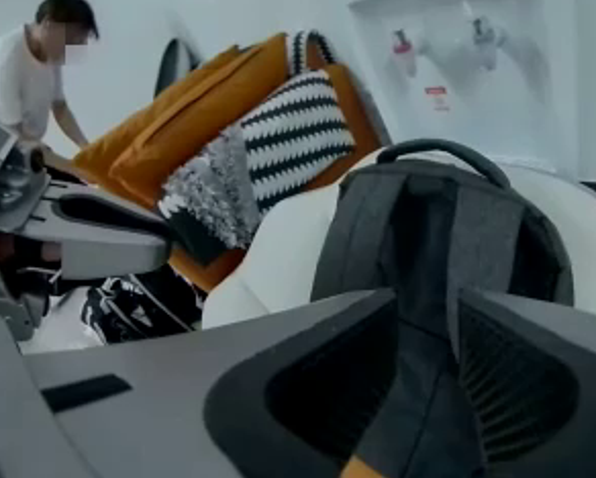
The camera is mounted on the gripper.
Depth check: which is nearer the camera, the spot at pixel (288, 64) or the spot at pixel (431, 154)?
the spot at pixel (431, 154)

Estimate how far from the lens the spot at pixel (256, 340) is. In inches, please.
3.5 inches

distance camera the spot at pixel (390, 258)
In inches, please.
15.2 inches

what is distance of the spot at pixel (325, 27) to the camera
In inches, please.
29.1 inches

